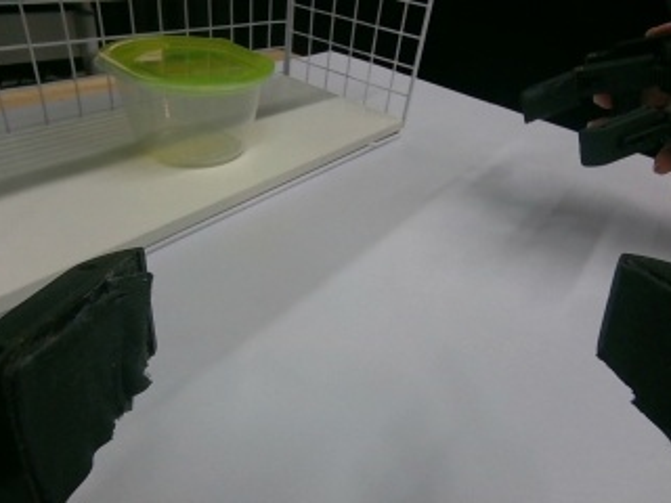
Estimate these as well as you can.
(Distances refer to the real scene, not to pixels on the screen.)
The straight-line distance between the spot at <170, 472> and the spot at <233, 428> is 0.03 m.
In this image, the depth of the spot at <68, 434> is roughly 0.06 m.
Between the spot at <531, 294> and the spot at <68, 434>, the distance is 0.26 m.
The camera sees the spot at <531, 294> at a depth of 0.27 m.
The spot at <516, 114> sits 0.55 m from the camera.
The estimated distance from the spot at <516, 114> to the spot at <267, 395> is 0.49 m.
